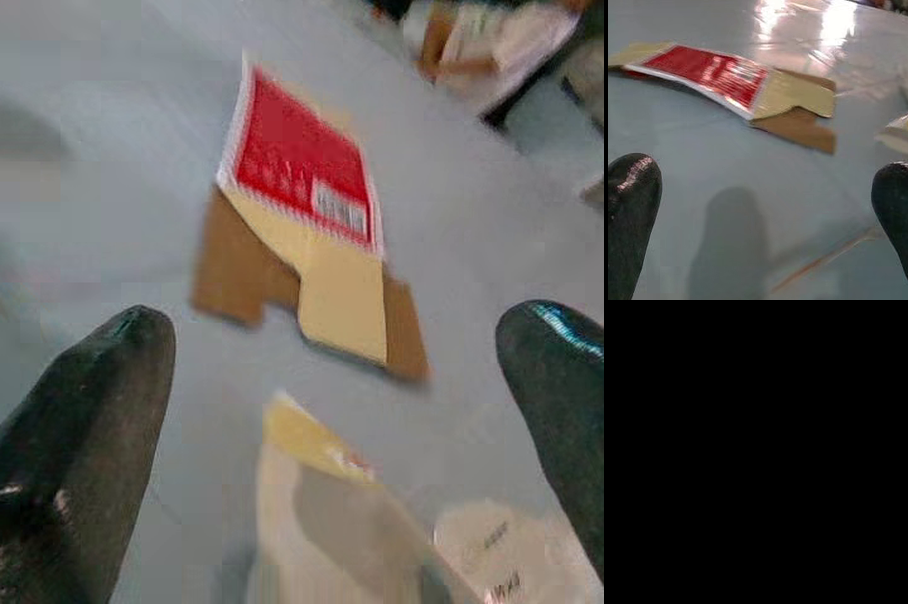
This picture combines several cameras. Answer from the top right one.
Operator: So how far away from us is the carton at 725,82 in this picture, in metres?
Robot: 0.243 metres.
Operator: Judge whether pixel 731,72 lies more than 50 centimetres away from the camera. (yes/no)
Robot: No.
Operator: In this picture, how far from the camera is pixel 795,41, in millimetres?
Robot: 411 millimetres.
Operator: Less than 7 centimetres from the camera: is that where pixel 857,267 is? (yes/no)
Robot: No.
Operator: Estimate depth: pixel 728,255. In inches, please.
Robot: 5.4 inches.
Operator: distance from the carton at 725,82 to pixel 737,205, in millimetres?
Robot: 112 millimetres.
